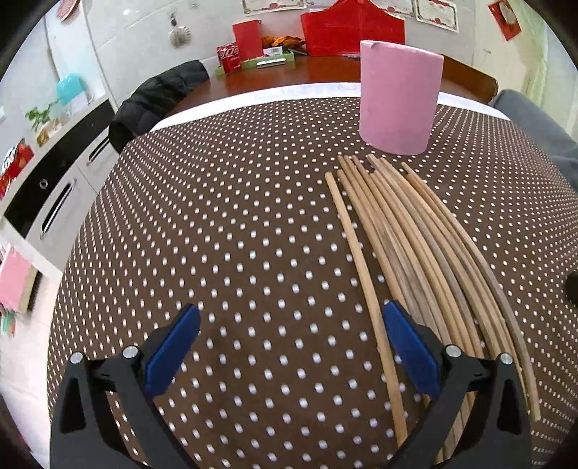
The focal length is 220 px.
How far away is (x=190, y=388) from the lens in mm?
93

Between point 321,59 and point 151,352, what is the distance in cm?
83.4

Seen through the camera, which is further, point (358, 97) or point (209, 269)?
point (358, 97)

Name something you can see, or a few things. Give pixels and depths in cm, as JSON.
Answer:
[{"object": "pink cup", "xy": [399, 97], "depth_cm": 14.2}, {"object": "polka-dot tablecloth", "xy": [216, 223], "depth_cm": 15.6}, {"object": "chopsticks", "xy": [415, 245], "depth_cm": 12.4}]

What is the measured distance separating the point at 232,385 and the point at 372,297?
0.087m

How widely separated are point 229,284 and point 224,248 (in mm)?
27

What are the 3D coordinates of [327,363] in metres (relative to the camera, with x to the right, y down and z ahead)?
(0.018, 0.060, 0.096)

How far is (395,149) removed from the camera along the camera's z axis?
0.181m

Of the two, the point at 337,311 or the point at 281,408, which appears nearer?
the point at 281,408

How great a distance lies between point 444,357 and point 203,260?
0.145m

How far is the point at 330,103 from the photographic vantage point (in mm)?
264

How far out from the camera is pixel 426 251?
12.0cm

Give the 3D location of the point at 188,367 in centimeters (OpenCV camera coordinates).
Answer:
(-5.7, 7.0, 10.0)

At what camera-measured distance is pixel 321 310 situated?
0.113 metres

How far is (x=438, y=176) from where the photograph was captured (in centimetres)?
16.0

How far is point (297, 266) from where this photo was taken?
0.423 ft

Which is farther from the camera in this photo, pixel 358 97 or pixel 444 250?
pixel 358 97

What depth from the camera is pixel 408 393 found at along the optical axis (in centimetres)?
7.9
